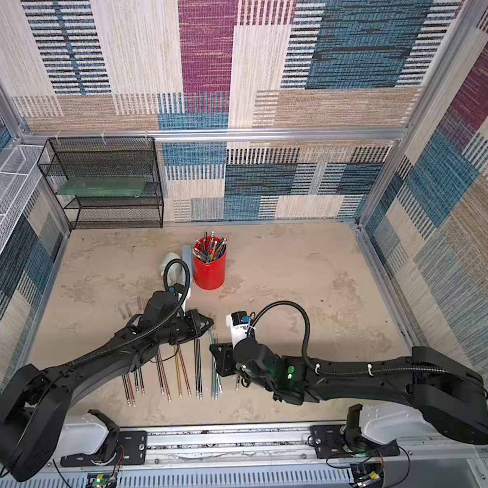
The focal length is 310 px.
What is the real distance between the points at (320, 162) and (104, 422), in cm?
100.6
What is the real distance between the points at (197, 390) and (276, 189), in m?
0.750
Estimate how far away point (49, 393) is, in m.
0.432
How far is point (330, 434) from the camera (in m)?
0.761
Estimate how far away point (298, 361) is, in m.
0.617
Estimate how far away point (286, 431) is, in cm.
78.6
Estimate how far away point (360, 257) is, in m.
1.129
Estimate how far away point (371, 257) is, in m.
1.167
